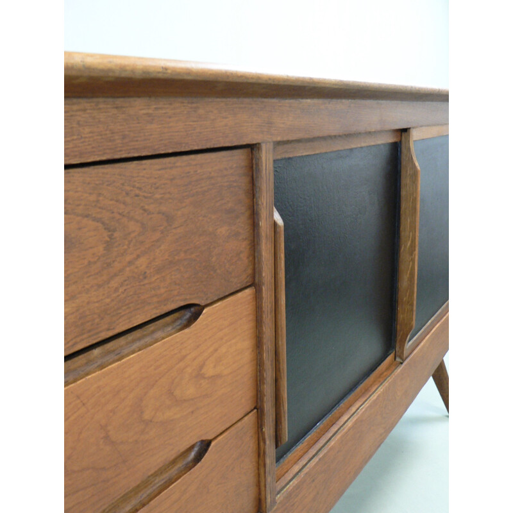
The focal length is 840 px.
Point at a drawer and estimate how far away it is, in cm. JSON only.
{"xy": [154, 240], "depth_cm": 86.8}
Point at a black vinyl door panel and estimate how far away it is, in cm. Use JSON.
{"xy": [336, 274], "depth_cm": 126.0}
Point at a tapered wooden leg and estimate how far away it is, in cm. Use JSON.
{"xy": [442, 383], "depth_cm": 202.1}
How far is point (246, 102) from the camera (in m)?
0.964
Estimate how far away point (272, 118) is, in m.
1.011
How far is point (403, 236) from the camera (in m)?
1.531
